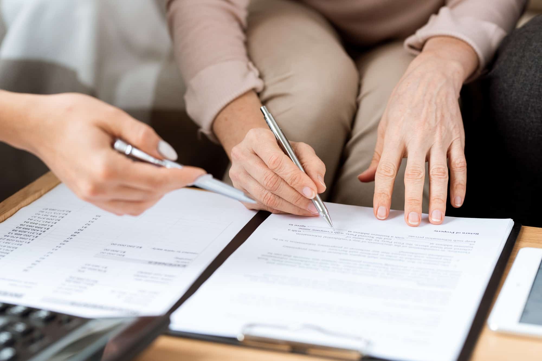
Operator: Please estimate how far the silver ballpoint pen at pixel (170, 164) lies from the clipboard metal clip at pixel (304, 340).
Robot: 18.4 centimetres
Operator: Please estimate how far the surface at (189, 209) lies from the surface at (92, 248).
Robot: 12.3 centimetres
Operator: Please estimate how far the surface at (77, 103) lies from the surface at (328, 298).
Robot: 26.1 centimetres
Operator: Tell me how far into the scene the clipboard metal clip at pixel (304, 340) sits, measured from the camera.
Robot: 60.1 centimetres
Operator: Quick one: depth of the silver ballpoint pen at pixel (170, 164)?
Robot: 65.7 centimetres
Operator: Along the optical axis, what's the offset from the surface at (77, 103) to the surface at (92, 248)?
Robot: 9.8 centimetres
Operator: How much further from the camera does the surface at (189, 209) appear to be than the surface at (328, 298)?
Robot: 17.8 centimetres
